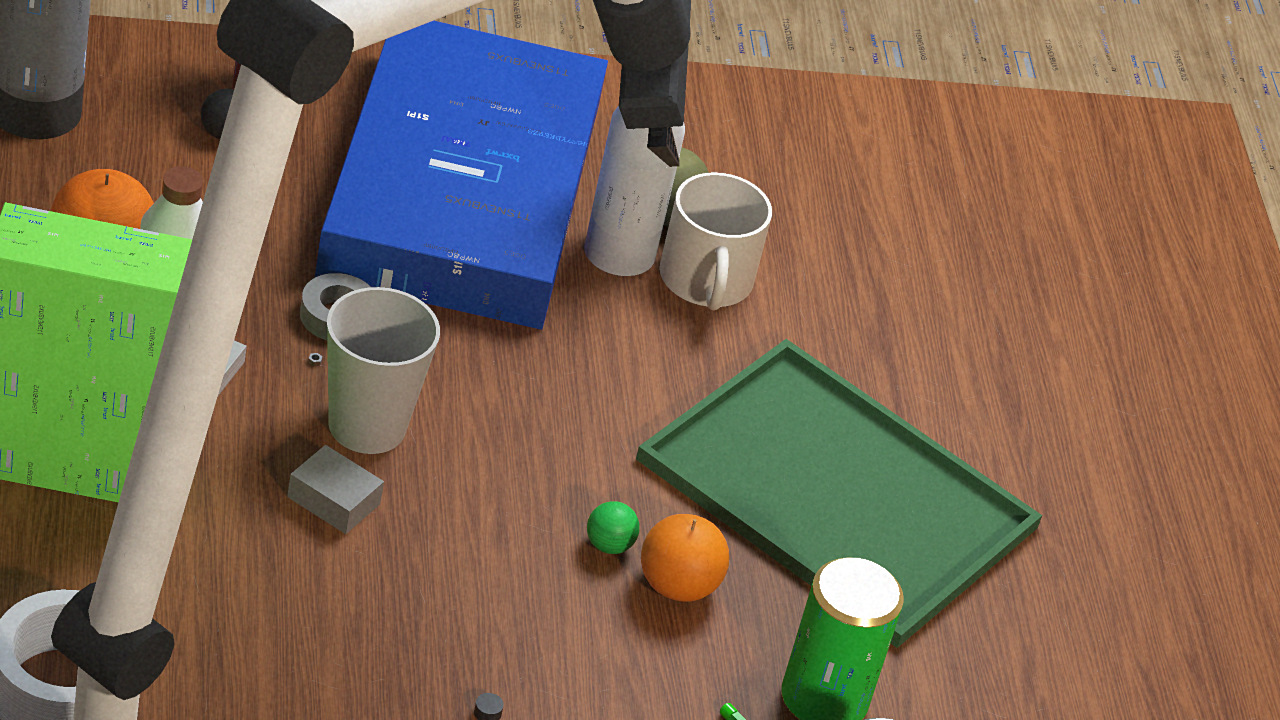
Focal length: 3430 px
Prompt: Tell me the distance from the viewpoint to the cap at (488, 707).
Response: Approximately 8.0 ft.

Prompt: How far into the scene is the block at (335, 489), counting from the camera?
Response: Approximately 8.4 ft.

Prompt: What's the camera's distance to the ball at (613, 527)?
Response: Approximately 8.4 ft.

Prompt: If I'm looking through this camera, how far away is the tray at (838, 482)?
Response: Approximately 8.8 ft.

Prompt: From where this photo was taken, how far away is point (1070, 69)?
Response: Approximately 13.7 ft.

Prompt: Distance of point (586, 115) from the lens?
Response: Approximately 9.5 ft.

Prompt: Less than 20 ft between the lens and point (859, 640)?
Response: Yes.

